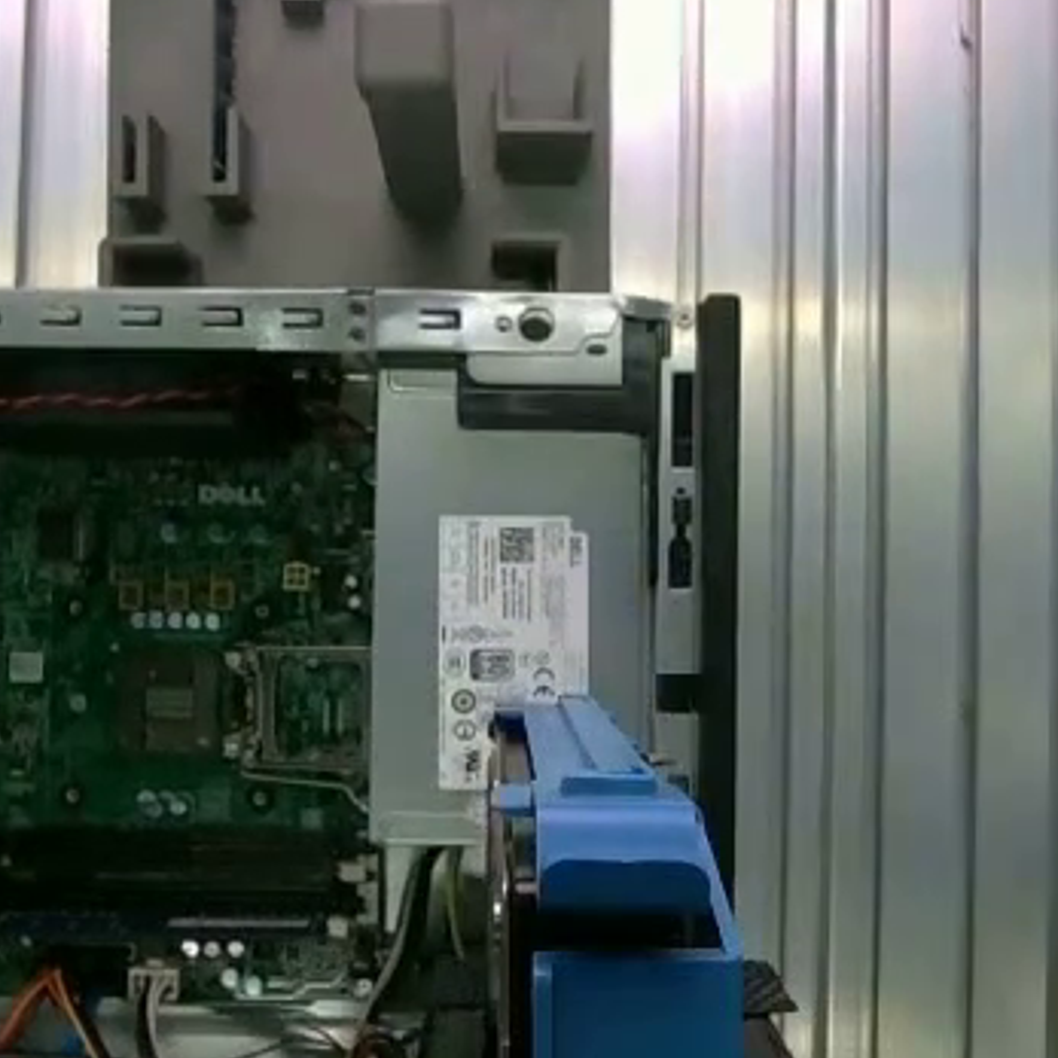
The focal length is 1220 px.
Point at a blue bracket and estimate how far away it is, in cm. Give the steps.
Pixel: (635, 965)
Opposite edges: (533, 972), (739, 952)
Apparent size = √((739 - 533)² + (972 - 952)²) = 207 px
Real size ≈ 2.1 cm
Distance from the camera = focal length × real size / apparent size = 1220 × 2.1 / 207 = 12.4 cm
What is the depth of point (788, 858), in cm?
50.7
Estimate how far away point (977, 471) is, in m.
0.51
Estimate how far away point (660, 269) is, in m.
0.51
